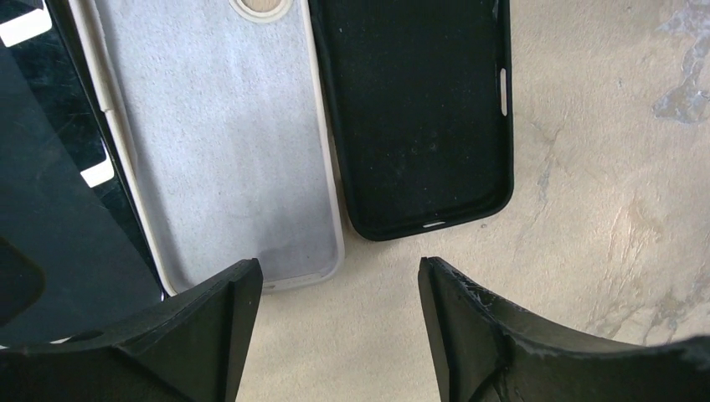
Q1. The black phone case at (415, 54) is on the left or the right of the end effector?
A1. right

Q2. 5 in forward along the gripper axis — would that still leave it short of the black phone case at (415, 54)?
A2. No.

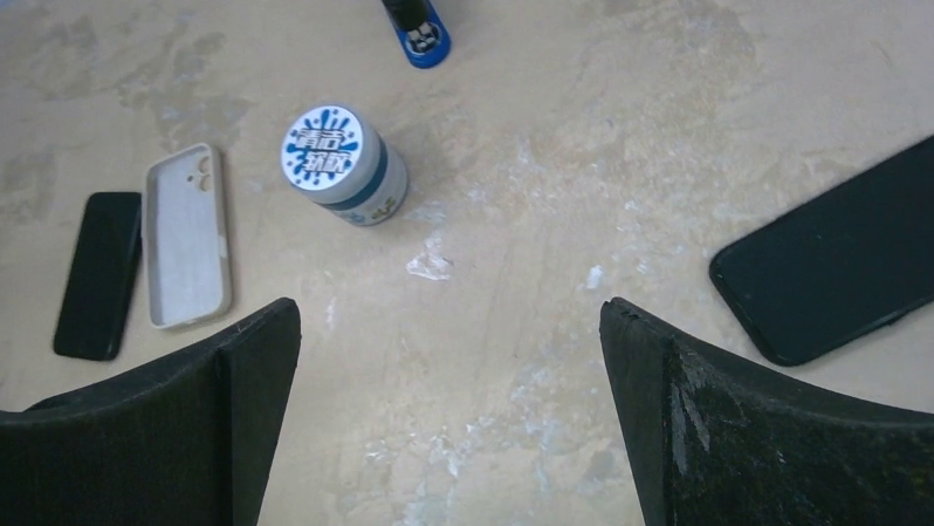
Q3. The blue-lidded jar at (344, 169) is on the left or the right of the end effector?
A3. left

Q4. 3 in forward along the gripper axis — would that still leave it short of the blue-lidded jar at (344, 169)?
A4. Yes.

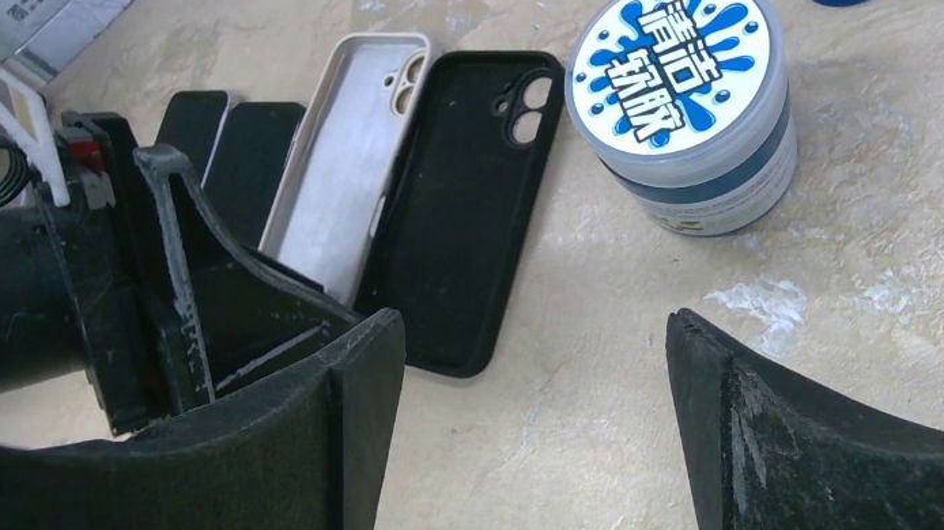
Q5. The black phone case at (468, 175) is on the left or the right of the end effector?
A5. left

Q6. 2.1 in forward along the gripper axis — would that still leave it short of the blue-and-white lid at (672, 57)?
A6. Yes.

